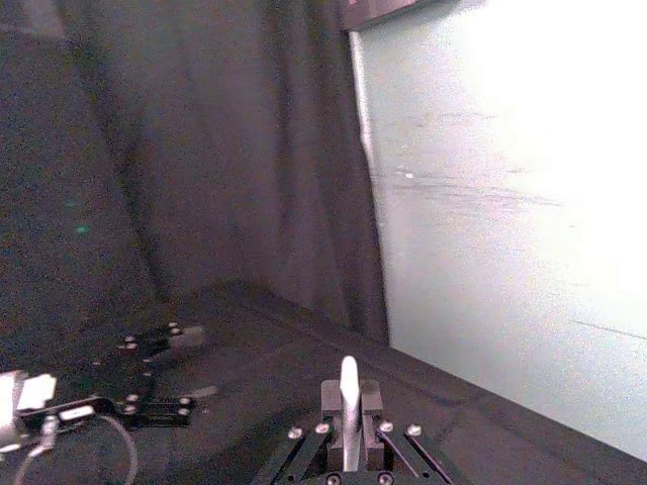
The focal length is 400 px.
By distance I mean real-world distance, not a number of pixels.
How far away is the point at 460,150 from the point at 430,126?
7.6 cm

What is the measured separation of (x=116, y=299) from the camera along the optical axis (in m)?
0.774

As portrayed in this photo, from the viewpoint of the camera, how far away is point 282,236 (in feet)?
2.928

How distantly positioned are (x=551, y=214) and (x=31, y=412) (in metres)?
0.694

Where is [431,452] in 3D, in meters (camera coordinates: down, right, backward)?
(0.065, 0.034, -0.123)

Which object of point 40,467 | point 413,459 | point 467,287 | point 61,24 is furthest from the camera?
point 467,287

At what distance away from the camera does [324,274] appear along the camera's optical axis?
3.086 ft

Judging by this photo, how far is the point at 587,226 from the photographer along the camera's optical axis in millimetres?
590

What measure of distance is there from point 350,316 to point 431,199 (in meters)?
0.351

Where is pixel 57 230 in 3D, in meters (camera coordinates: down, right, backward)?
(-0.021, -0.466, -0.693)

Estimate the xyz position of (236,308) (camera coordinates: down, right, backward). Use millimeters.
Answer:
(122, -161, -739)

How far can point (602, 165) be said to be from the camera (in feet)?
1.820

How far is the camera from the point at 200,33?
0.726m

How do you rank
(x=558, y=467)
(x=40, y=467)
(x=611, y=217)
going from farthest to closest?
(x=611, y=217) → (x=40, y=467) → (x=558, y=467)

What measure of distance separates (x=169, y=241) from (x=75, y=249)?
16.5cm

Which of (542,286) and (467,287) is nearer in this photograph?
(542,286)

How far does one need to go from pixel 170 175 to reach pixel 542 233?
67.7 cm

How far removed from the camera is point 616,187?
550 millimetres

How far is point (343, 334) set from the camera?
58.9 centimetres

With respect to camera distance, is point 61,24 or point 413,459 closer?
point 413,459

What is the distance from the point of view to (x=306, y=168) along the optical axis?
861mm

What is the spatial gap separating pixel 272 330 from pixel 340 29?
59.8 cm

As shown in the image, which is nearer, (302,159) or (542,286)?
(542,286)
